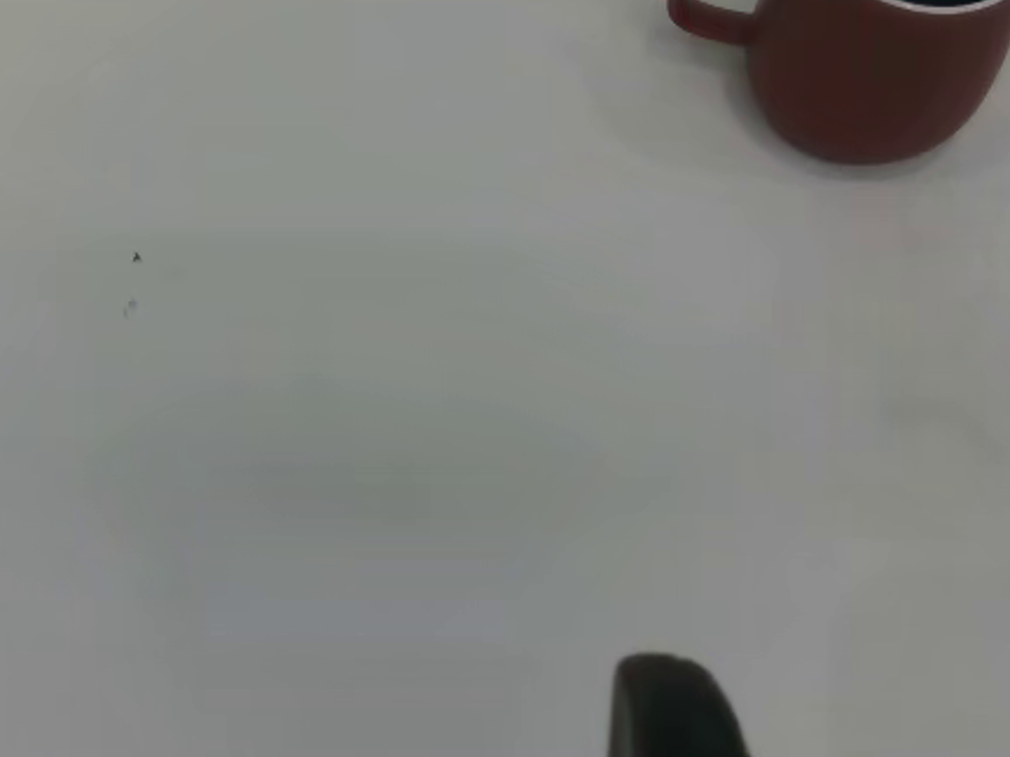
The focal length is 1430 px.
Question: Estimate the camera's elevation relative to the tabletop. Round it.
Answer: approximately 0.46 m

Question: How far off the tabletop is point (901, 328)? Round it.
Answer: approximately 0.00 m

